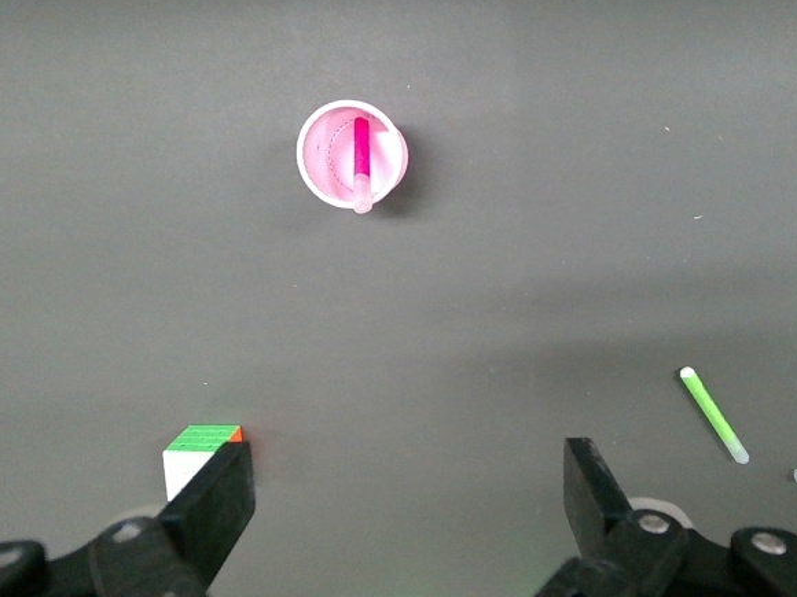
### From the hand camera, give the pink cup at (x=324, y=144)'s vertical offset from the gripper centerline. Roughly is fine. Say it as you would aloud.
sixteen centimetres up

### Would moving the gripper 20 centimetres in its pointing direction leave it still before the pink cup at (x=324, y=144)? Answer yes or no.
yes

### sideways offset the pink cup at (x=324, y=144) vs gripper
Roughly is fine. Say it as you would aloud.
ten centimetres to the left

